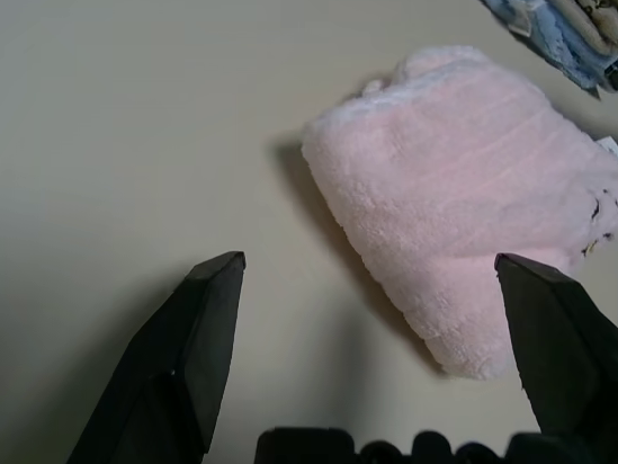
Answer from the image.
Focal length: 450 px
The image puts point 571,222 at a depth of 18.5 cm.
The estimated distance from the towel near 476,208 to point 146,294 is 12.2 cm.
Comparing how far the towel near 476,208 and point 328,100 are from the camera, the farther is point 328,100.
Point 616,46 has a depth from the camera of 39.5 cm.
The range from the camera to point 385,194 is 16.1 cm.
